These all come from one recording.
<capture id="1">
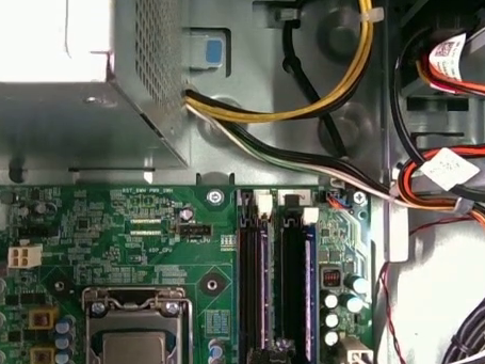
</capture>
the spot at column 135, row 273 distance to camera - 8 inches
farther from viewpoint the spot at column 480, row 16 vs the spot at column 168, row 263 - The spot at column 168, row 263
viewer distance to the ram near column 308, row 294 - 8 inches
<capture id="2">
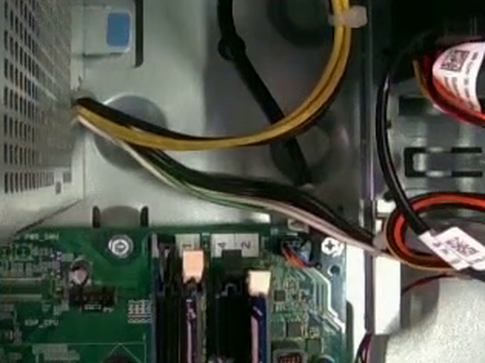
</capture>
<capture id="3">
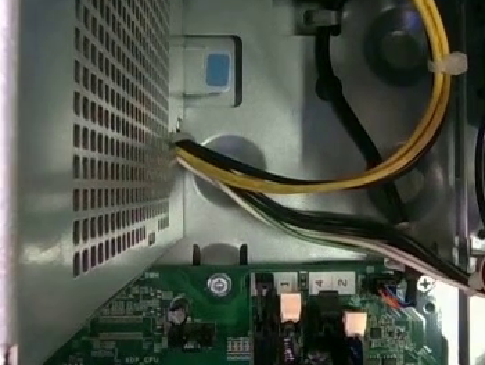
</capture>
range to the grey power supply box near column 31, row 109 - 2 inches
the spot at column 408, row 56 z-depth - 8 inches
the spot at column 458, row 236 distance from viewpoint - 8 inches
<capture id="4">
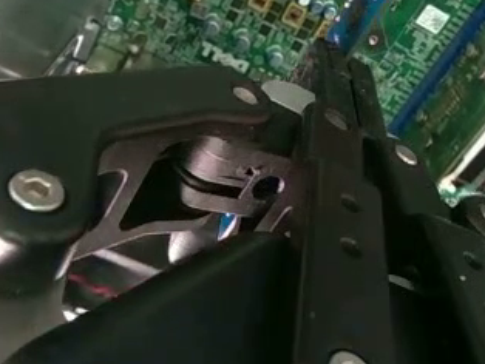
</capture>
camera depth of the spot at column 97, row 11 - 12 inches
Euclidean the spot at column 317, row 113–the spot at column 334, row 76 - 1 inch
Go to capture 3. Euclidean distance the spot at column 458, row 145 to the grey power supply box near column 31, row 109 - 7 inches
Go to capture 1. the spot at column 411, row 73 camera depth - 8 inches
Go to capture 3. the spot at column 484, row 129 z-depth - 5 inches
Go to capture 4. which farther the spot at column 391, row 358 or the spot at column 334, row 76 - The spot at column 334, row 76
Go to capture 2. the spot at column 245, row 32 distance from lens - 9 inches
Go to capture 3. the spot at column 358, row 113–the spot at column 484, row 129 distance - 3 inches
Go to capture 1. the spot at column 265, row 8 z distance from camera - 9 inches
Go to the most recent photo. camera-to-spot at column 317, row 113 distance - 5 inches
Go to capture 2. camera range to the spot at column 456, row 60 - 7 inches
